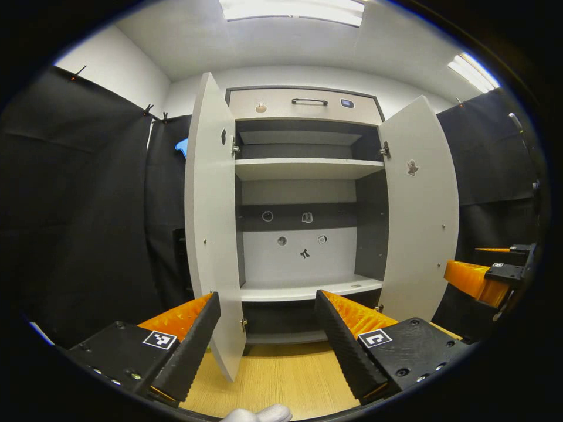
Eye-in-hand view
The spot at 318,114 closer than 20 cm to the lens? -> no
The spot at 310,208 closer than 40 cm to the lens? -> no
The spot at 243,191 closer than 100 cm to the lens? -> yes
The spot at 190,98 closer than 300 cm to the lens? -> yes
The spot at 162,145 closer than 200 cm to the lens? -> yes
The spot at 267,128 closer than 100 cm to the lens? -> yes
